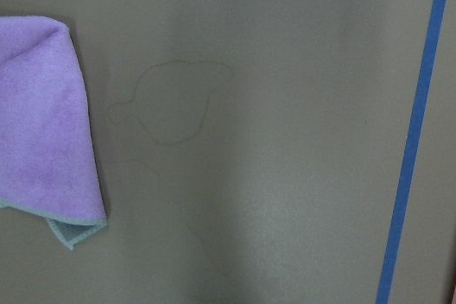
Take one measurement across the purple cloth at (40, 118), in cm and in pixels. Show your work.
Physical span ≈ 15.3 cm
Endpoints: (40, 17), (40, 215)
Span in pixels = 215 − 17 = 198 px
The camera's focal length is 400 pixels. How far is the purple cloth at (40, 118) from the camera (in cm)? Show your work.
Distance from the camera = focal length × physical span ÷ span in pixels = 400 × 15.3 ÷ 198 = 30.9 cm
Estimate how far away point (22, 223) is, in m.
0.331
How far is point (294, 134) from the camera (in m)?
0.322
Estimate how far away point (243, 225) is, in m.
0.327
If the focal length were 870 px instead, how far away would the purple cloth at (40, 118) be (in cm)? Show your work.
Distance from the camera = focal length × physical span ÷ span in pixels = 870 × 15.3 ÷ 198 = 67.2 cm
